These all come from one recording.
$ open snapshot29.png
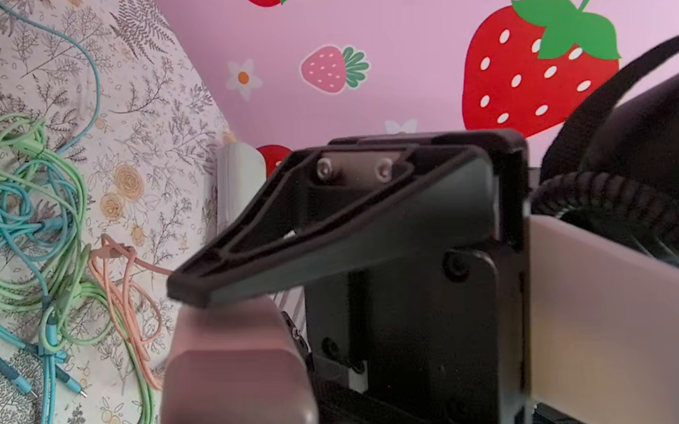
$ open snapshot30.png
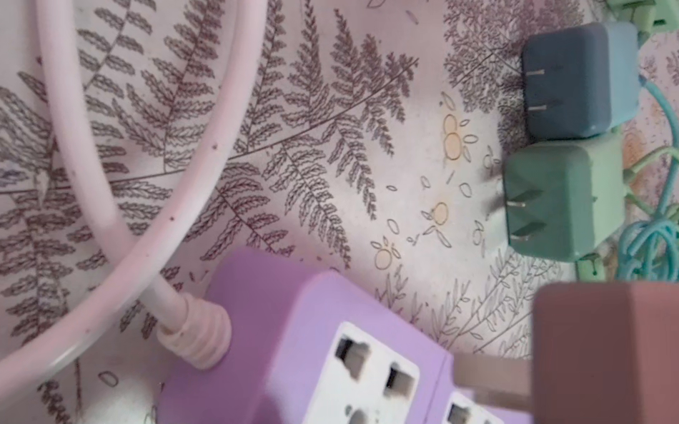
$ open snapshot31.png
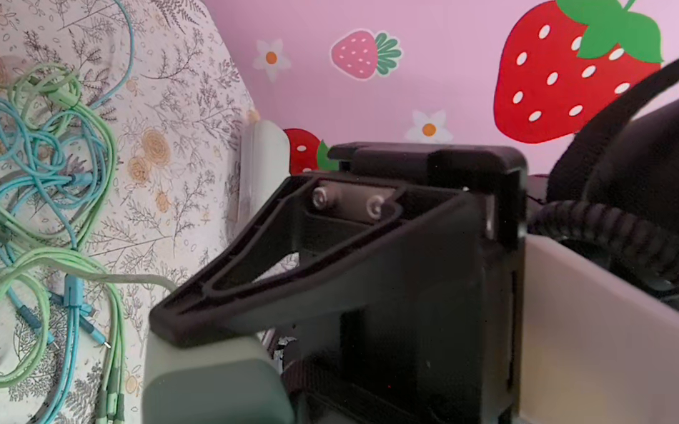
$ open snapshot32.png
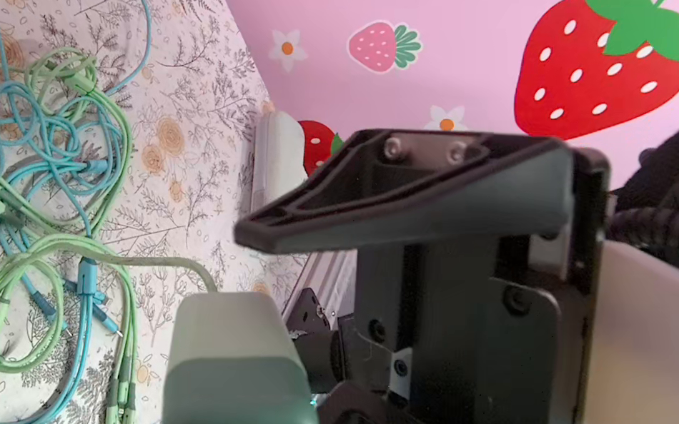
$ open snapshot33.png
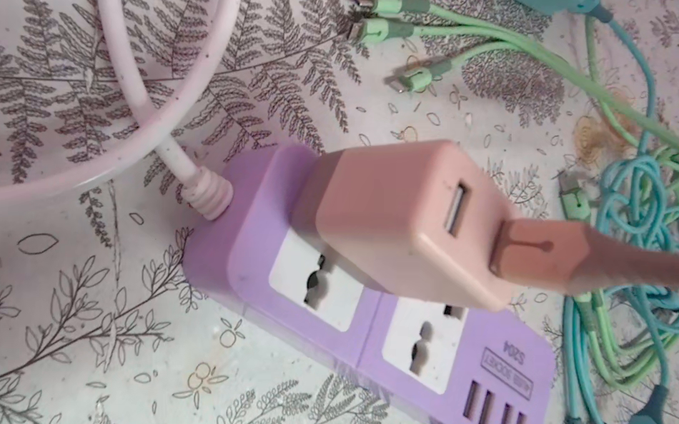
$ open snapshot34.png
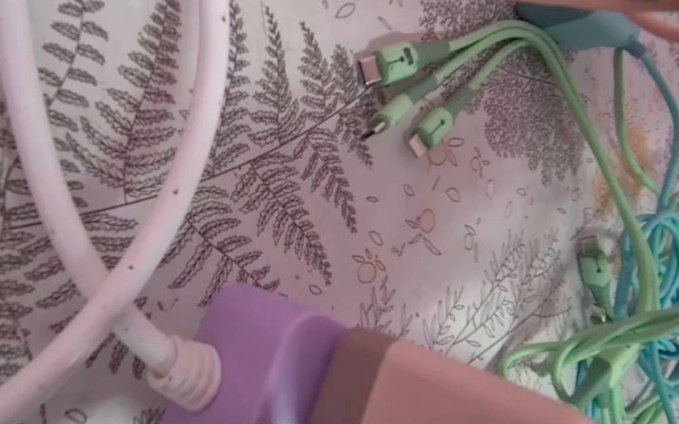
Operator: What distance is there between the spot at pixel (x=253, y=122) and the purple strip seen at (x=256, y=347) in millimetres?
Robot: 57
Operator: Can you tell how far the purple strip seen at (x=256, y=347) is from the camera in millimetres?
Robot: 100
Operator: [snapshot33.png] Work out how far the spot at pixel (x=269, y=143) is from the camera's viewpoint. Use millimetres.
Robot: 175
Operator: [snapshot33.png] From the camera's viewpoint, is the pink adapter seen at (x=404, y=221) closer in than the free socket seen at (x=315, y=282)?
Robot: Yep.
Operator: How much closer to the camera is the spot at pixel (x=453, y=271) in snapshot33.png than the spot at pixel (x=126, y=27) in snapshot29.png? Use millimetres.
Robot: 429
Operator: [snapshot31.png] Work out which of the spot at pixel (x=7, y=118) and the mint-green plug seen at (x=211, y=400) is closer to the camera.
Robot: mint-green plug seen at (x=211, y=400)
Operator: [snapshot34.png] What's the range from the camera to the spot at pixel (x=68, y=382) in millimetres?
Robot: 97
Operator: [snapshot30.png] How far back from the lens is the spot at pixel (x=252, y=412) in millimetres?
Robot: 95
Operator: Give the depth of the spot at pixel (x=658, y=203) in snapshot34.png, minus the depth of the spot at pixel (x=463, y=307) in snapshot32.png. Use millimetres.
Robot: 121
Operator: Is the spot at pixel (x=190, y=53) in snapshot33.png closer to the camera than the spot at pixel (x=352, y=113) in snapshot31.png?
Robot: Yep.
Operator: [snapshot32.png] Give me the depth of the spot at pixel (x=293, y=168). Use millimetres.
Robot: 606
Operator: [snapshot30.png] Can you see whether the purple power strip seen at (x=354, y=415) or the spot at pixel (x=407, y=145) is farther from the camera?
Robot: spot at pixel (x=407, y=145)
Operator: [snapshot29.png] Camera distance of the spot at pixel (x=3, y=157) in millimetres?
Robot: 353
